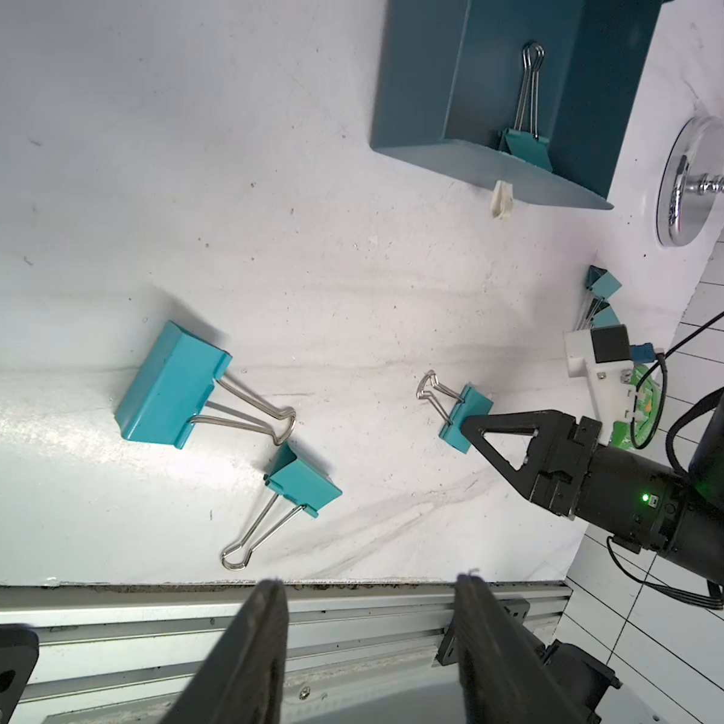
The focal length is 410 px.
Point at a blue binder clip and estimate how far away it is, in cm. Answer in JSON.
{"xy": [297, 484], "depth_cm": 26.2}
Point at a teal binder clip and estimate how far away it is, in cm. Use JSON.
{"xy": [180, 373], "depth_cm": 19.0}
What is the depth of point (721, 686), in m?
0.598
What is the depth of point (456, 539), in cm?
44.4
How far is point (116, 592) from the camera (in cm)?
22.5
